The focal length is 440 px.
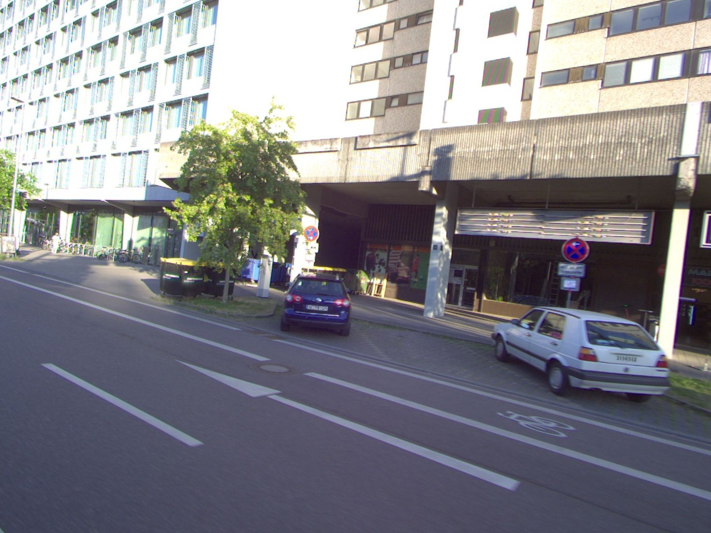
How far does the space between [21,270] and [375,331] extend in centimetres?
1713

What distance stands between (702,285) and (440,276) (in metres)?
10.2

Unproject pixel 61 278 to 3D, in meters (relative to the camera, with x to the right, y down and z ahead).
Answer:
(-12.17, 0.49, 17.92)

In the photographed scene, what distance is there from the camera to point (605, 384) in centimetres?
702

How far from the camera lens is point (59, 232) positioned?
131 feet

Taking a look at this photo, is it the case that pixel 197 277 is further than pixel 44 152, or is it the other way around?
pixel 44 152

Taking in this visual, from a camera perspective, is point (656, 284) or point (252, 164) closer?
point (252, 164)

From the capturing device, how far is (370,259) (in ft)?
83.2

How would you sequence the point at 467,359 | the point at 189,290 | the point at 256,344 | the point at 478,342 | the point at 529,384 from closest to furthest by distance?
the point at 529,384 < the point at 256,344 < the point at 467,359 < the point at 478,342 < the point at 189,290

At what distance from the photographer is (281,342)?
974cm

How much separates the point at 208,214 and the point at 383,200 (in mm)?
12103

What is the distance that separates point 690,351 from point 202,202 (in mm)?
16682

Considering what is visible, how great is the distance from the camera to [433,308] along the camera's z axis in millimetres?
16948

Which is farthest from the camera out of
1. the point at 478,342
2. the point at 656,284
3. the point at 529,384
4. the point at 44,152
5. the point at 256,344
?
the point at 44,152

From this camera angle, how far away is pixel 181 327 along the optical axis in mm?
9770

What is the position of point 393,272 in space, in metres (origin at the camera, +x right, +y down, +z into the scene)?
(2.14, 0.32, 24.50)

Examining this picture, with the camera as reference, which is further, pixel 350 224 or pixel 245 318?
pixel 350 224

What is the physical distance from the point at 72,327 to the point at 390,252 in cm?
1834

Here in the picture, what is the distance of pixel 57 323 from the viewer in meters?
8.07

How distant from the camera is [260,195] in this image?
14217 millimetres

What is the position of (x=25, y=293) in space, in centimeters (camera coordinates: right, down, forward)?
(-884, 70, 1161)

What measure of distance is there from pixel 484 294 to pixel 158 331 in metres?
16.3

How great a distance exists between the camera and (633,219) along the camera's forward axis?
13.7 m
